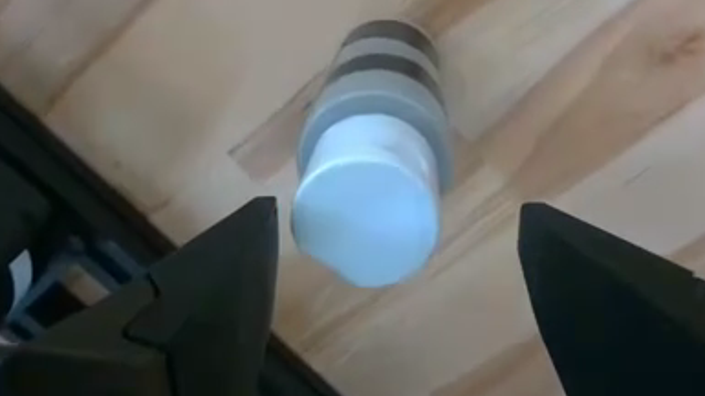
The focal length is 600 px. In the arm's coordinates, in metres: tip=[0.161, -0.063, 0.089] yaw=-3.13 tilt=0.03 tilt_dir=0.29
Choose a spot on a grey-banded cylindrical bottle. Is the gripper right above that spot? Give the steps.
Grey-banded cylindrical bottle: at (374, 154)
Where the gripper would land: (400, 224)
Error right in the image ≈ -0.005 m
Error up in the image ≈ 0.015 m
Image right, in the arm's axes = (cos(yaw), sin(yaw)) = (cos(-3.13), sin(-3.13)) = (-1.000, -0.012)
Image up, in the arm's axes = (-sin(yaw), cos(yaw)) = (0.012, -1.000)
Move = error right × image right + error up × image up = -0.005 × (-1.000, -0.012) + 0.015 × (0.012, -1.000) = (0.005, -0.015) m
New position = tip + move = (0.161, -0.063) + (0.005, -0.015) = (0.166, -0.078) m
Length of the move = √(0.005² + (-0.015)²) = 0.016 m
Lined up (within 0.02 m)? 0.016 < 0.02, so yes
